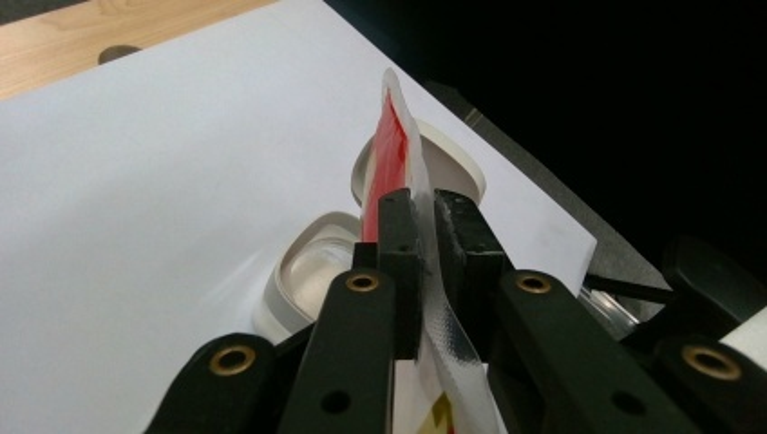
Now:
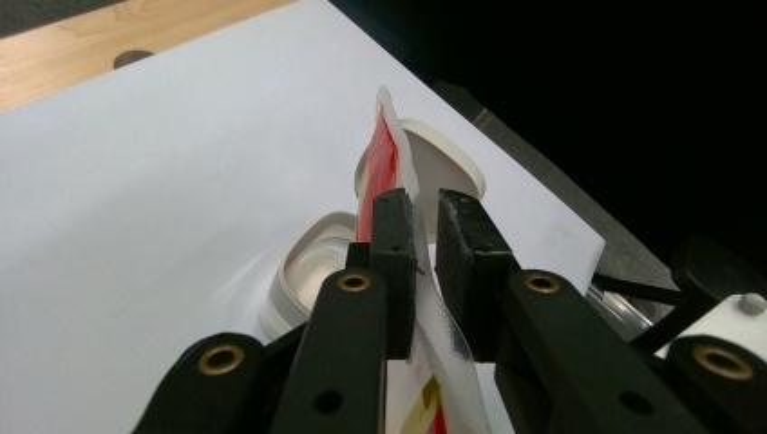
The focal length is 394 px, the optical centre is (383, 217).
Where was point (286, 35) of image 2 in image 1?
[278, 32]
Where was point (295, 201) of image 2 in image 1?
[288, 201]
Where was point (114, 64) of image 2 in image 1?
[99, 59]
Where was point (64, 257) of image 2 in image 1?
[48, 260]
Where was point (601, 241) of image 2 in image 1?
[593, 240]
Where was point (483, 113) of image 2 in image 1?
[473, 112]
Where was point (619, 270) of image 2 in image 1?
[606, 268]
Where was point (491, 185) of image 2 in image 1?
[489, 183]
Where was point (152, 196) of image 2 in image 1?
[141, 196]
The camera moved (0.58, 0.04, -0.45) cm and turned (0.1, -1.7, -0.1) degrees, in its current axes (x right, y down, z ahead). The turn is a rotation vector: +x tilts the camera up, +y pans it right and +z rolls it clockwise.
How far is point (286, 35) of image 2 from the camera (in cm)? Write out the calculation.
In image 1: (278, 32)
Lens distortion: small
Without the rotation = (278, 32) rotated by (-0.1, 1.7, 0.1) degrees = (291, 34)
Disparity in x = 291 - 286 = 5 px, too small to triangulate
Estimated depth ≈ 46.1 cm
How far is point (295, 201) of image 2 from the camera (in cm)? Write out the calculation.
In image 1: (288, 201)
Lens distortion: small
Without the rotation = (288, 201) rotated by (-0.1, 1.7, 0.1) degrees = (300, 202)
Disparity in x = 300 - 295 = 5 px, too small to triangulate
Estimated depth ≈ 36.5 cm
